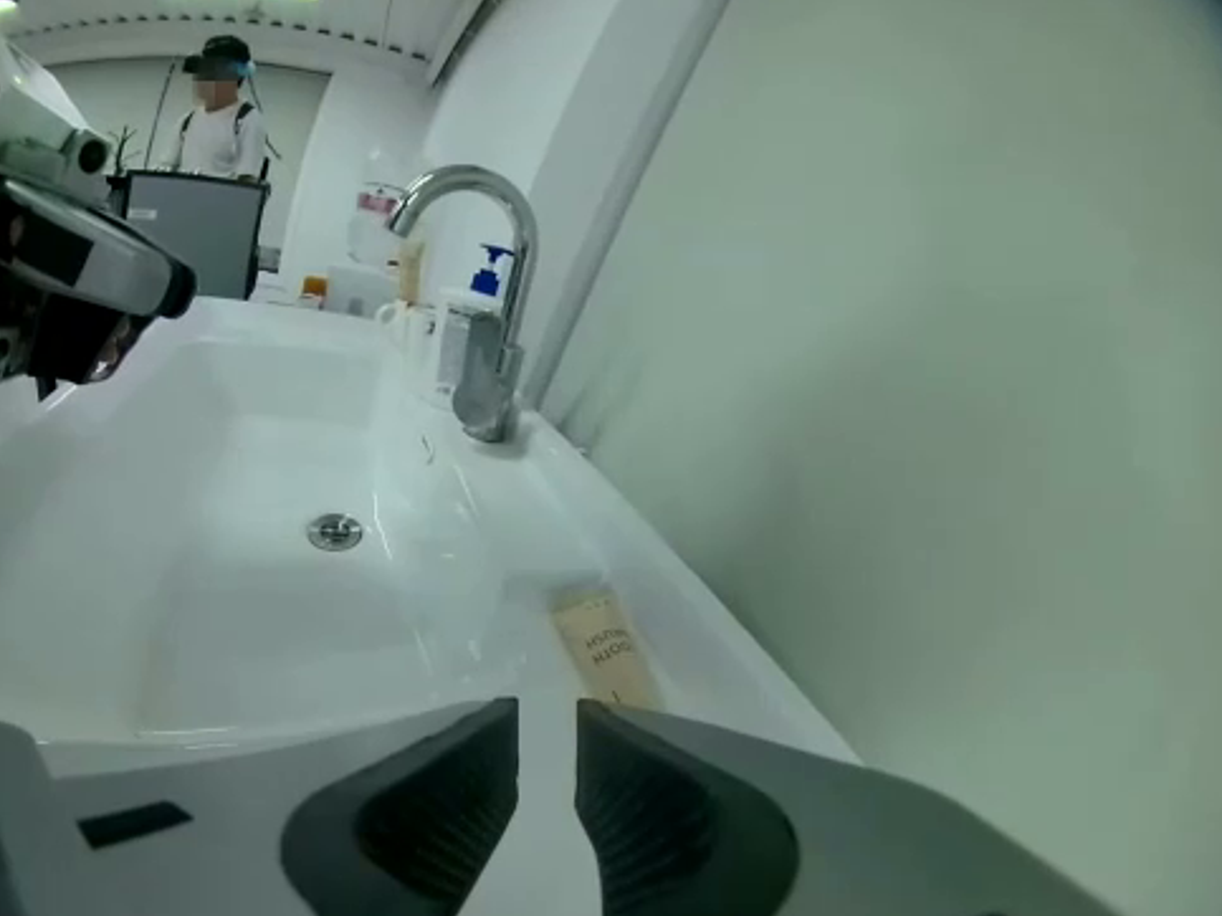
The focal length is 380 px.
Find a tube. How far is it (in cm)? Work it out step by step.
Location: (608, 651)
Edge pixels: (576, 667), (634, 637)
Apparent size = √((634 - 576)² + (667 - 637)²) = 65 px
True size ≈ 4.2 cm
Distance from the camera = focal length × true size / apparent size = 380 × 4.2 / 65 = 24.6 cm
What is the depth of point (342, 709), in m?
0.256
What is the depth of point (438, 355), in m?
0.422
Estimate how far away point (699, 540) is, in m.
0.414
